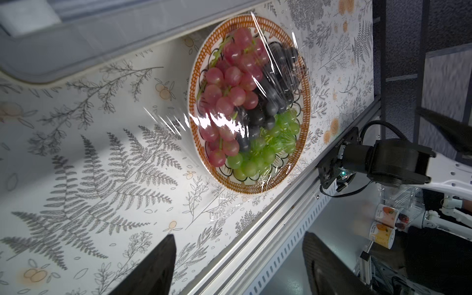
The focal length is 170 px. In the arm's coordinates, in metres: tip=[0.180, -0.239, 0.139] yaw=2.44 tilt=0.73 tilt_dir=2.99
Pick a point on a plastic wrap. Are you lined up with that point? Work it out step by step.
Plastic wrap: at (224, 125)
Going straight down, the gripper lands at: (174, 183)
Offset right in the image: about 0.040 m
Offset up in the image: about 0.063 m
Image right, in the arm's axes = (cos(yaw), sin(yaw)) = (cos(2.44), sin(2.44)) = (-0.764, 0.645)
Image up, in the arm's axes = (-sin(yaw), cos(yaw)) = (-0.645, -0.764)
Move = offset right * image right + offset up * image up = 0.040 * (-0.764, 0.645) + 0.063 * (-0.645, -0.764) = (-0.071, -0.022) m
Target = tip + move = (0.180, -0.239) + (-0.071, -0.022) = (0.109, -0.261) m
Length of the move = sqrt((-0.071)^2 + (-0.022)^2) = 0.074 m
Lined up (within 0.02 m)? 0.074 >= 0.02, so no
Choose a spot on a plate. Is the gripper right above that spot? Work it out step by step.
Plate: at (305, 102)
Going straight down, the gripper lands at: (174, 183)
Offset right in the image: about 0.198 m
Offset up in the image: about 0.097 m
Image right, in the arm's axes = (cos(yaw), sin(yaw)) = (cos(2.44), sin(2.44)) = (-0.764, 0.645)
Image up, in the arm's axes = (-sin(yaw), cos(yaw)) = (-0.645, -0.764)
Move = offset right * image right + offset up * image up = 0.198 * (-0.764, 0.645) + 0.097 * (-0.645, -0.764) = (-0.214, 0.054) m
Target = tip + move = (0.180, -0.239) + (-0.214, 0.054) = (-0.034, -0.185) m
Length of the move = sqrt((-0.214)^2 + 0.054^2) = 0.221 m
Lined up (within 0.02 m)? 0.221 >= 0.02, so no
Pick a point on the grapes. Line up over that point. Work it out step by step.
Grapes: at (230, 76)
Going straight down, the gripper lands at: (174, 183)
Offset right in the image: about 0.047 m
Offset up in the image: about 0.109 m
Image right, in the arm's axes = (cos(yaw), sin(yaw)) = (cos(2.44), sin(2.44)) = (-0.764, 0.645)
Image up, in the arm's axes = (-sin(yaw), cos(yaw)) = (-0.645, -0.764)
Move = offset right * image right + offset up * image up = 0.047 * (-0.764, 0.645) + 0.109 * (-0.645, -0.764) = (-0.106, -0.053) m
Target = tip + move = (0.180, -0.239) + (-0.106, -0.053) = (0.074, -0.292) m
Length of the move = sqrt((-0.106)^2 + (-0.053)^2) = 0.119 m
Lined up before the move (within 0.02 m)? 0.119 >= 0.02, so no
